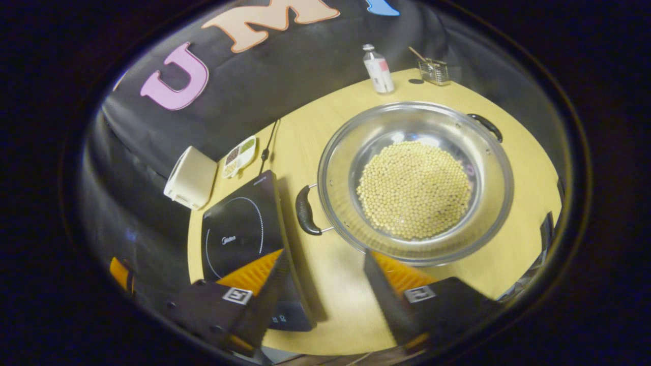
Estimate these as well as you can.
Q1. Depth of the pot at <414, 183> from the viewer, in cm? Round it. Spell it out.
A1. twenty-four centimetres

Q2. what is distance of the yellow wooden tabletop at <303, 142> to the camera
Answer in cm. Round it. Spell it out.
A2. forty-two centimetres

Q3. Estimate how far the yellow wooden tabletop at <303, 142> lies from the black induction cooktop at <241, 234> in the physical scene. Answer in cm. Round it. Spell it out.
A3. thirty centimetres

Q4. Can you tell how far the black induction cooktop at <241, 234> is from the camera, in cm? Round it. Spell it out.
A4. twenty-seven centimetres

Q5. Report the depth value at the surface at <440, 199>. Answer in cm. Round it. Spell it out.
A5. twenty centimetres

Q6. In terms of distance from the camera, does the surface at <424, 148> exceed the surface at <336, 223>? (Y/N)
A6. Y

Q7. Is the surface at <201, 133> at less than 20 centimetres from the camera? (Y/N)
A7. N

